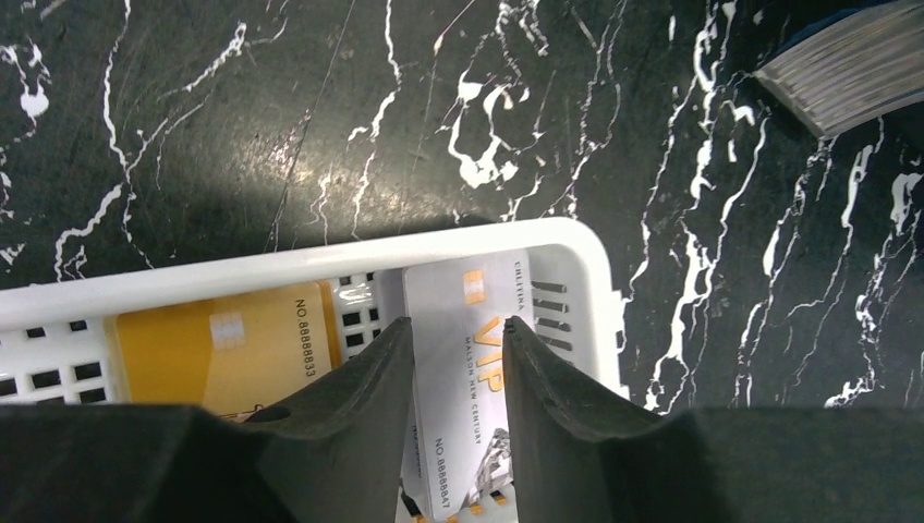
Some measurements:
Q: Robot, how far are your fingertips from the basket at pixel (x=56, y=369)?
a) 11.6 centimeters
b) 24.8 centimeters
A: a) 11.6 centimeters
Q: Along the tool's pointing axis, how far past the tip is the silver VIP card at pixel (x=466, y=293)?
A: 1.5 centimeters
